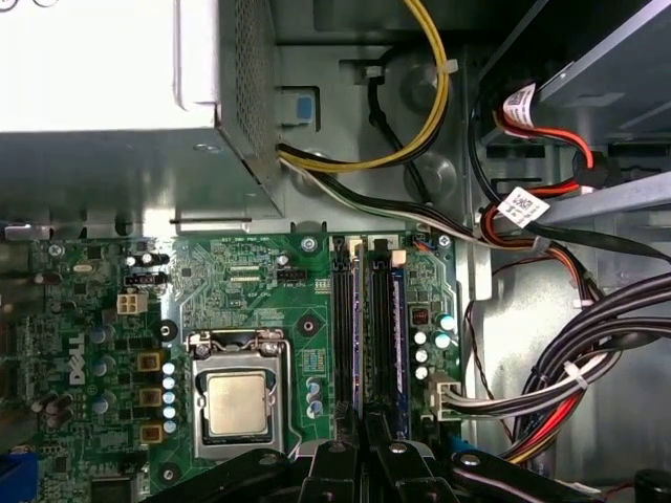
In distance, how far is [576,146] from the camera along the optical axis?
155mm

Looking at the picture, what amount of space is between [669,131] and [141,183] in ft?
0.832

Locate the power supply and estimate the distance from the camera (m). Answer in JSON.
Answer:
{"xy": [114, 93], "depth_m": 0.080}

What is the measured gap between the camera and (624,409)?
24.4 cm

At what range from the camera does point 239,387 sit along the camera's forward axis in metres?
0.213

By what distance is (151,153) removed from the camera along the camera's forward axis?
9.7cm

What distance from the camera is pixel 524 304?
9.47 inches

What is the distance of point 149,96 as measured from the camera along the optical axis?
0.261 ft

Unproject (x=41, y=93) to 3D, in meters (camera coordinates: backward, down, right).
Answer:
(-0.079, -0.032, -0.056)

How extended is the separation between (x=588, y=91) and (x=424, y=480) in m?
0.157

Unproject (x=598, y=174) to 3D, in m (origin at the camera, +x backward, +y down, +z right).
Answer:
(-0.148, -0.030, 0.095)

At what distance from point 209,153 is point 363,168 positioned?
0.344 ft

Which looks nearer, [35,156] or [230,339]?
[35,156]

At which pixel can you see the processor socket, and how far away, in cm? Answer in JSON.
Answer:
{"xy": [236, 405], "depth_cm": 21.2}

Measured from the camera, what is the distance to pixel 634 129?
0.685 ft

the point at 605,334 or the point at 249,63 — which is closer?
the point at 249,63

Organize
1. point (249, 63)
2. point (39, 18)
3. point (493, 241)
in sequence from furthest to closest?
point (493, 241) > point (249, 63) > point (39, 18)

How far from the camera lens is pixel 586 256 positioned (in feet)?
0.643

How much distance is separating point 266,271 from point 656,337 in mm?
174
